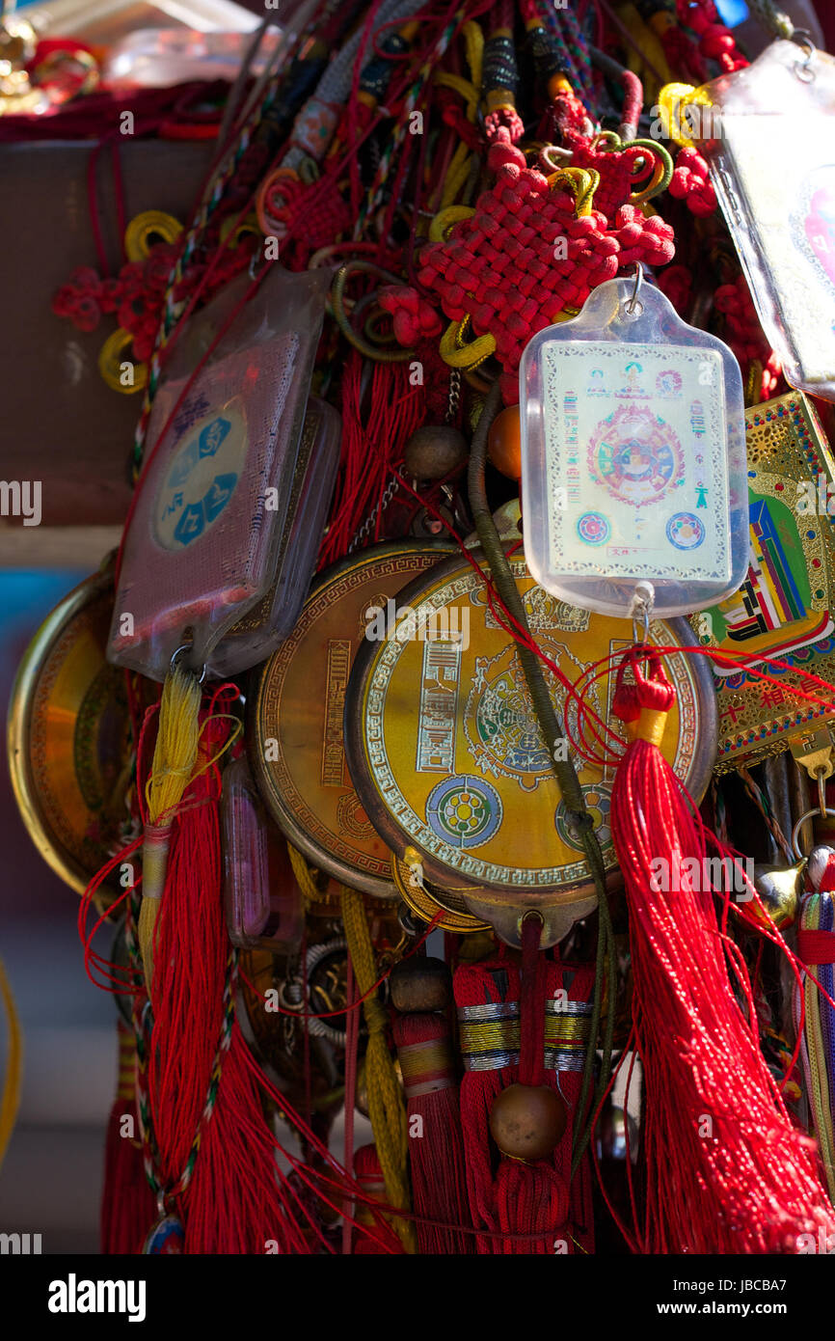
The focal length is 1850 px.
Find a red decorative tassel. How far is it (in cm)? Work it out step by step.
Position in the image: (212, 1058)
Endpoints: (216, 697), (232, 1251)
Size in the image = √((232 − 216)² + (1251 − 697)²) = 554 px
Real size ≈ 10.4 cm
Distance from the camera = focal length × real size ÷ size in the image = 1850 × 10.4 ÷ 554 = 34.7 cm
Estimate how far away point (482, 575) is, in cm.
34.8
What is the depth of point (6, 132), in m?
0.430
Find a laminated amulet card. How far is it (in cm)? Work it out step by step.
Position in the image: (217, 477)
Endpoints: (157, 677), (278, 271)
Size in the image = √((278 − 157)² + (677 − 271)²) = 424 px
Real size ≈ 8.2 cm
Distance from the camera = focal length × real size ÷ size in the image = 1850 × 8.2 ÷ 424 = 35.8 cm
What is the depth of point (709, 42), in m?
0.388
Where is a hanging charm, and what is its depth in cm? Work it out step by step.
Position in the image: (634, 457)
Endpoints: (615, 281), (656, 613)
Size in the image = √((656 − 615)² + (613 − 281)²) = 335 px
Real size ≈ 5.9 cm
Distance from the camera = focal length × real size ÷ size in the image = 1850 × 5.9 ÷ 335 = 32.6 cm
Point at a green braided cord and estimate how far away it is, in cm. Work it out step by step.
Position in the image: (559, 769)
Endpoints: (490, 393), (576, 1165)
Size in the image = √((576 − 490)² + (1165 − 393)²) = 777 px
Real size ≈ 14.1 cm
Distance from the camera = focal length × real size ÷ size in the image = 1850 × 14.1 ÷ 777 = 33.6 cm
